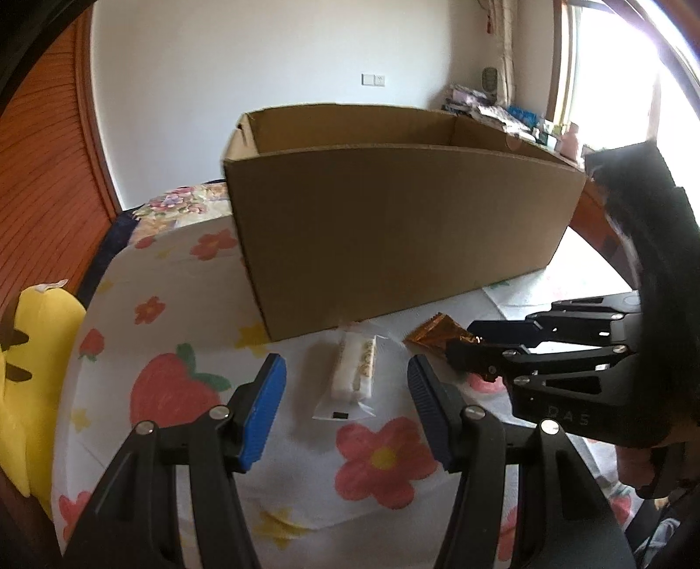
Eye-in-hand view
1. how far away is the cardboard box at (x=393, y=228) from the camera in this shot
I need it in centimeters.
About 14 centimeters.
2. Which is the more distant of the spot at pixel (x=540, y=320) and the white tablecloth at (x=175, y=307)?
The white tablecloth at (x=175, y=307).
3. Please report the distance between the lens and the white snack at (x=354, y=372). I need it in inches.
About 6 inches.
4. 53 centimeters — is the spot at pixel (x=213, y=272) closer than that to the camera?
Yep.
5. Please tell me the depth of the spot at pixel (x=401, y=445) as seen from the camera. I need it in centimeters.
About 12 centimeters.
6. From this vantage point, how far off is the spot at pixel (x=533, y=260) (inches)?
About 9 inches.
